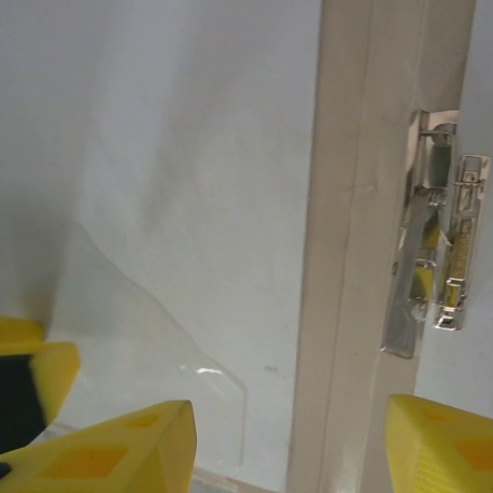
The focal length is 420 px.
- planar TCP move to the flat tan cardboard folder at x=343, y=215: 2.4 centimeters right and 1.1 centimeters up
- TCP to the flat tan cardboard folder at x=343, y=215 along tool axis: 10.3 centimeters
- the small shiny metal clip at x=430, y=258 left-right relation to gripper: right
